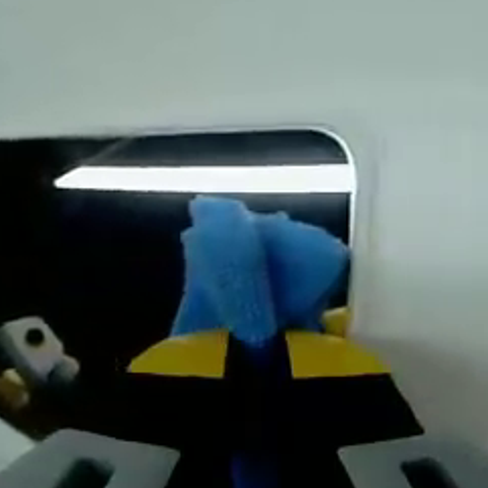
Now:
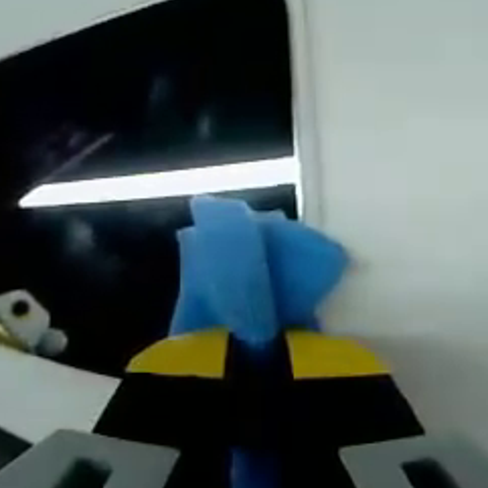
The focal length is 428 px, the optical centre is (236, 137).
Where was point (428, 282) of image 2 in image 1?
hidden
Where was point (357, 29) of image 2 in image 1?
[422, 194]
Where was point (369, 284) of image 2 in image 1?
hidden
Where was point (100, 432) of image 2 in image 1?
on the gripper
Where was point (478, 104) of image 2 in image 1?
out of view
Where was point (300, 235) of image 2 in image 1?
on the gripper
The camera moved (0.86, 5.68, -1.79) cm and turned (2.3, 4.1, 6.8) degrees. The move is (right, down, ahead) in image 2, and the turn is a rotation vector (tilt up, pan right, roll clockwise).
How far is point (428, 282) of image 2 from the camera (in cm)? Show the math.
In image 1: hidden, so can't triangulate
Depth by eye ~ 12.0 cm
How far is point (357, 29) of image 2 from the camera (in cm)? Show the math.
In image 1: (422, 194)
Lens distortion: too large to triangulate
Depth by eye ~ 14.9 cm
